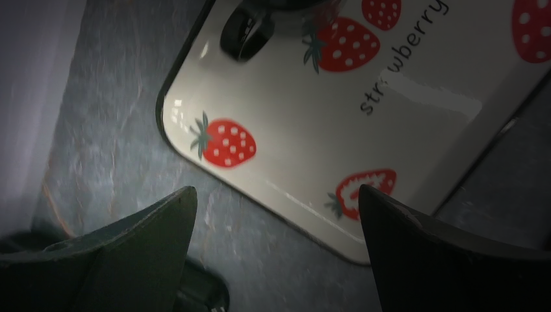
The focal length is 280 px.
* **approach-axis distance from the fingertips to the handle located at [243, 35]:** 93 millimeters
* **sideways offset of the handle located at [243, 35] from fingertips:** 21 millimeters to the left
